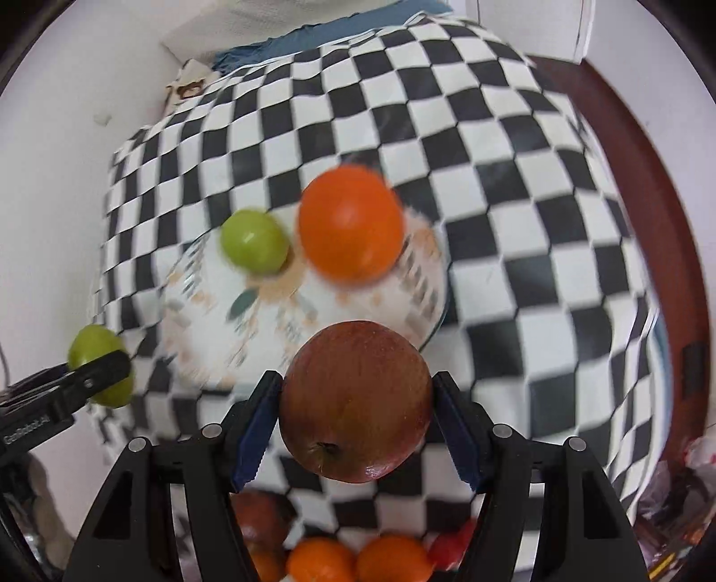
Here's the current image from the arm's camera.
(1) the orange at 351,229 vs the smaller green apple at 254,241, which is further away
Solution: The smaller green apple
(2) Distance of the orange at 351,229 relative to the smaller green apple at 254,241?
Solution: About 8.2 centimetres
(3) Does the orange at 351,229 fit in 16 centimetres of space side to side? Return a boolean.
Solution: True
